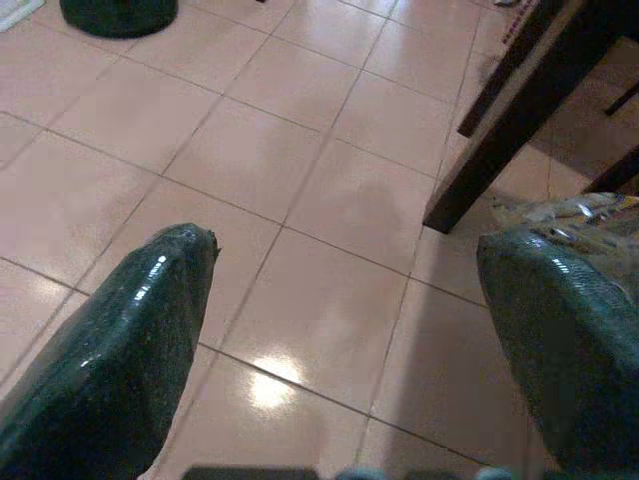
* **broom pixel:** no broom in view
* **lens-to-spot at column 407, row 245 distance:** 89.4 centimetres
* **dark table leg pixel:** column 499, row 131
